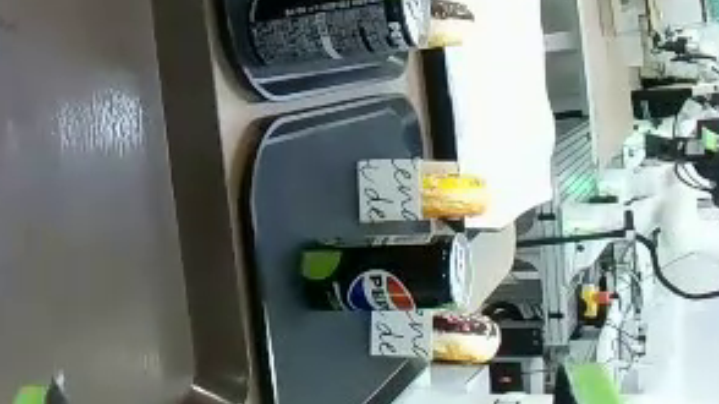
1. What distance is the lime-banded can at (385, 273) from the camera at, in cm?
58.7 centimeters
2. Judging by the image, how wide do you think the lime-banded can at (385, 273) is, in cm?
4.9 centimeters
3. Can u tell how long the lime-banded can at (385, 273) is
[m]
0.118 meters
